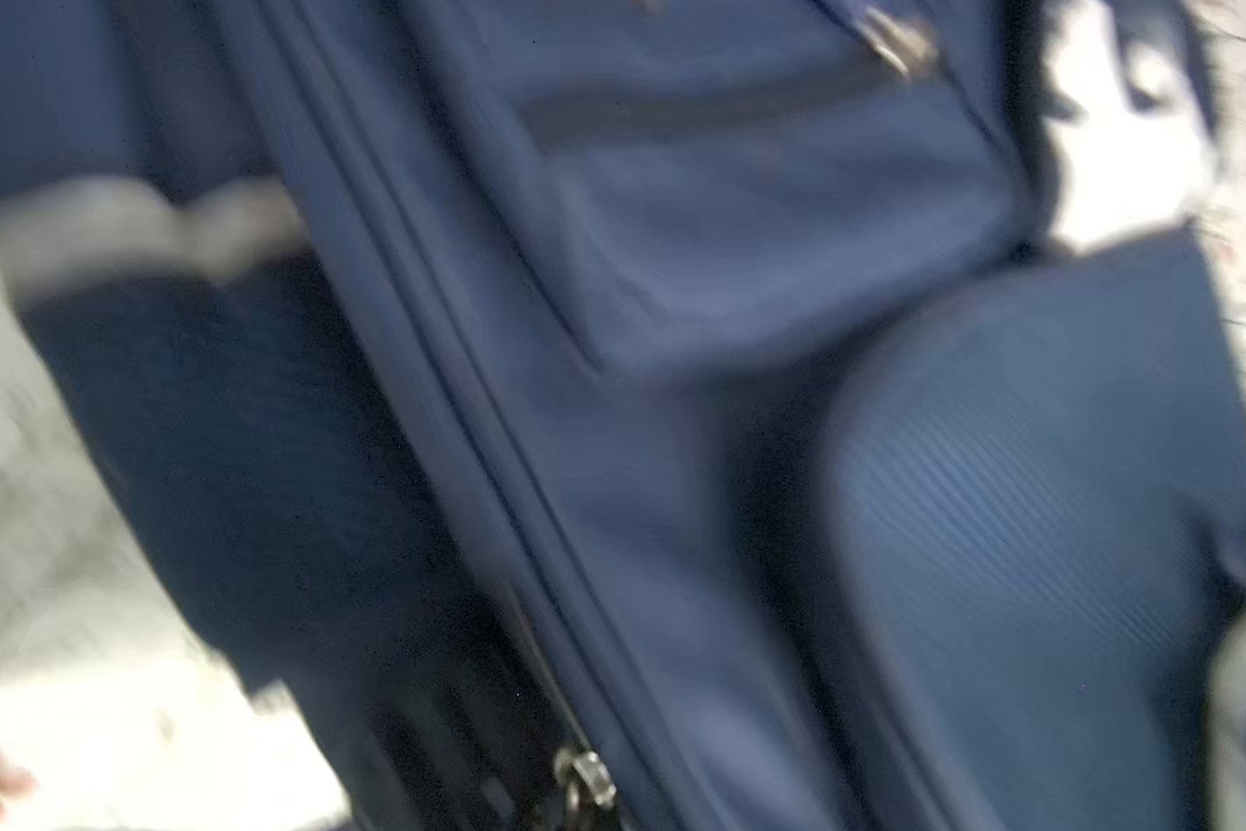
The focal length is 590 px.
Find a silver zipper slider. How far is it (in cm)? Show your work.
Pixel: (579, 768)
Opposite edges: (555, 754), (616, 792)
Apparent size = √((616 - 555)² + (792 - 754)²) = 72 px
Actual size ≈ 1.1 cm
Depth = focal length · actual size / apparent size = 590 · 1.1 / 72 = 9.0 cm
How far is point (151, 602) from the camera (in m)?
0.137
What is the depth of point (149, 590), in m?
0.137
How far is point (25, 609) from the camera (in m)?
0.128
